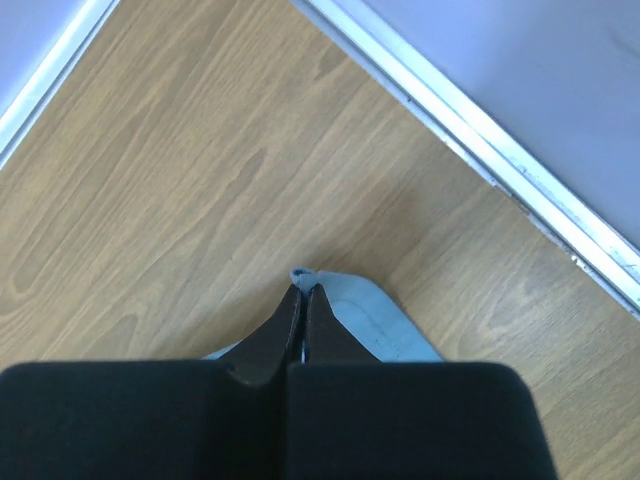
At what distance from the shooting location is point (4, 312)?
26.8 centimetres

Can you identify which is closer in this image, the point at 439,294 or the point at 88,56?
the point at 439,294

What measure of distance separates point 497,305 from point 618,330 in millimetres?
64

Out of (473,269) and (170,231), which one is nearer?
(473,269)

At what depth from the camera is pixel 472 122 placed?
0.698 feet

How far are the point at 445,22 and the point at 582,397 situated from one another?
0.21m

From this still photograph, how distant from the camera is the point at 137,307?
0.25 meters

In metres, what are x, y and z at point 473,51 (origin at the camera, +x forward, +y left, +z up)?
(0.190, -0.074, 0.093)

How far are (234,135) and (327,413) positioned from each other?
222 millimetres

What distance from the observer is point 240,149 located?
0.764 feet

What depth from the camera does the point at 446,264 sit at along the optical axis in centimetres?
22.0

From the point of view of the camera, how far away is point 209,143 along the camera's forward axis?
0.24m

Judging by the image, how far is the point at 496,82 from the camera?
0.629 ft

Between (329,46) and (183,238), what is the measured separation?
0.14m

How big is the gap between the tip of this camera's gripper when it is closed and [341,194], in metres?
0.09

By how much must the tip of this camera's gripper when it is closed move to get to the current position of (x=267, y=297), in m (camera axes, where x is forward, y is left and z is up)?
(0.089, 0.027, -0.014)

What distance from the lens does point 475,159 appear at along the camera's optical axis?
215 millimetres

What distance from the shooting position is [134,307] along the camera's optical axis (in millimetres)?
252

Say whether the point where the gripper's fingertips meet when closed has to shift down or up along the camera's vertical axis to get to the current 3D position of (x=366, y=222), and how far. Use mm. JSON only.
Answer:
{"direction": "up", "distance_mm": 31}

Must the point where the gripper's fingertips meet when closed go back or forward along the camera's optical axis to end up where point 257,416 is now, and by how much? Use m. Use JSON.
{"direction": "back", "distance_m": 0.100}

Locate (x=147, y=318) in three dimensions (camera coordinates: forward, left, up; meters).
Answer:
(0.252, 0.113, -0.049)

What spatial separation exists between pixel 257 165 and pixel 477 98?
0.418ft

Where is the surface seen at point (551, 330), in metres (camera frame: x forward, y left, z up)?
(0.214, -0.126, -0.049)

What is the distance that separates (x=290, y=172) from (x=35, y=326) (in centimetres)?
20.6

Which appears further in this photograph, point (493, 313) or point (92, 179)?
point (92, 179)
